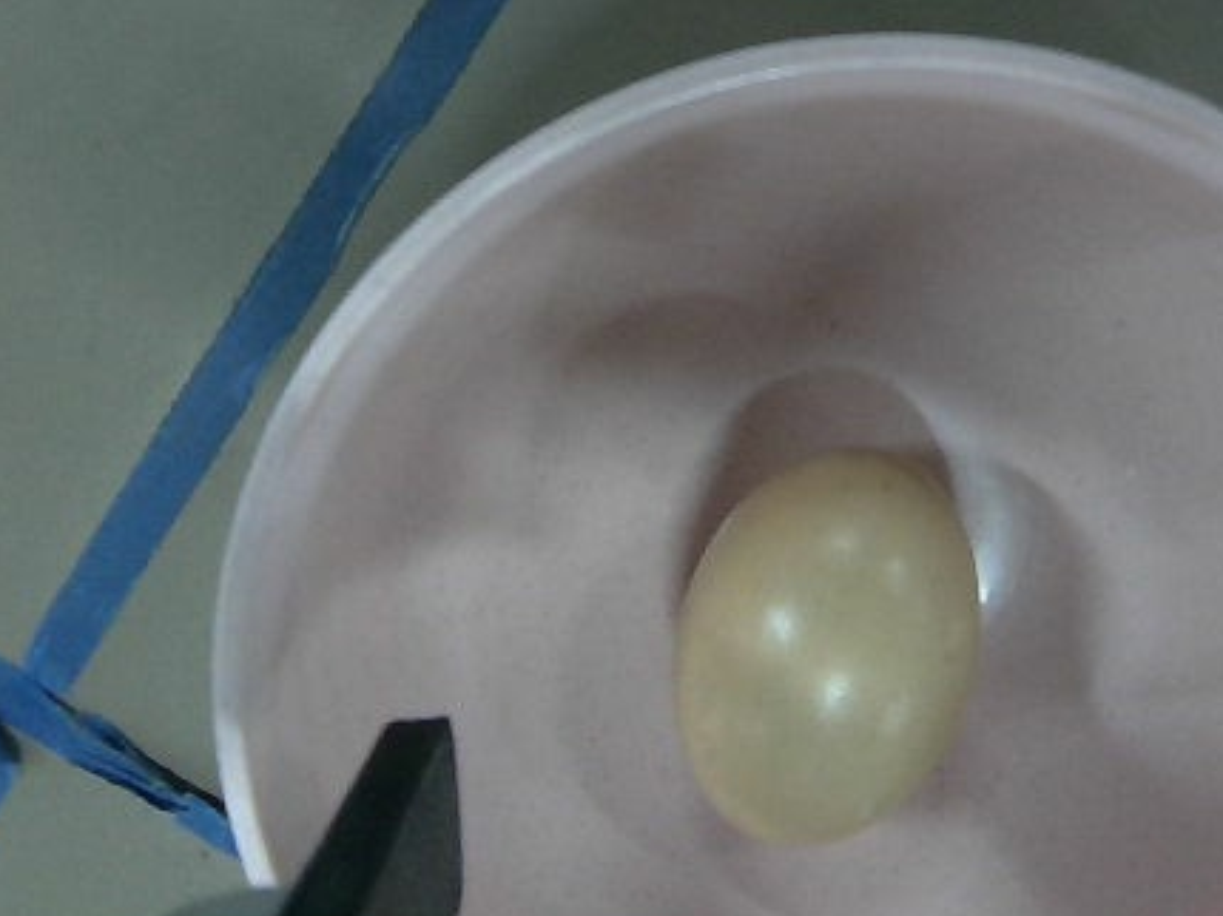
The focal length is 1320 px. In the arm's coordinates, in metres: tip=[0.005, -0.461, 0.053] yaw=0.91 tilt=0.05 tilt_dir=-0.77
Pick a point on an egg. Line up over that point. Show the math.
Egg: at (831, 604)
Where the gripper would land: (839, 676)
Offset right in the picture ≈ -0.001 m
Offset up in the picture ≈ 0.009 m
Picture right, in the arm's axes = (cos(yaw), sin(yaw)) = (cos(0.91), sin(0.91)) = (0.614, 0.790)
Picture up, in the arm's axes = (-sin(yaw), cos(yaw)) = (-0.790, 0.614)
Move = offset right × picture right + offset up × picture up = -0.001 × (0.614, 0.790) + 0.009 × (-0.790, 0.614) = (-0.008, 0.005) m
Goal = tip + move = (0.005, -0.461) + (-0.008, 0.005) = (-0.003, -0.456) m
Distance to move = √((-0.008)² + 0.005²) = 0.009 m
Lined up already (within 0.02 m)? 0.009 < 0.02, so yes
